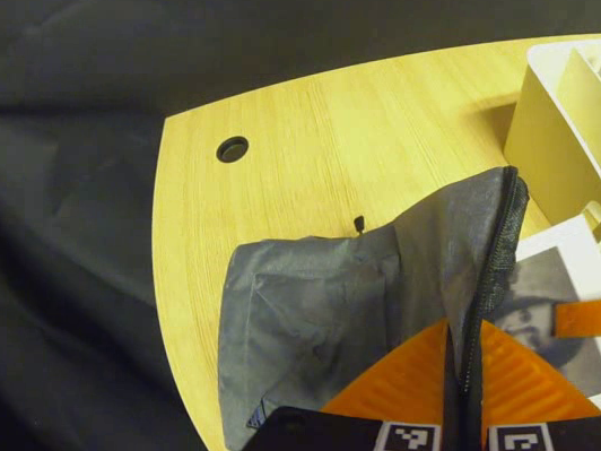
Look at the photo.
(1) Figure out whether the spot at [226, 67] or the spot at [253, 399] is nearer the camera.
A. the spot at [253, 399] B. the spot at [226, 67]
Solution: A.
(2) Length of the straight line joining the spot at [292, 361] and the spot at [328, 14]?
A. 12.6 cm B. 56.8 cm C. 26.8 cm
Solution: B.
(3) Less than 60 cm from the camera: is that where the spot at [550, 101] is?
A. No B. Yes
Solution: B.
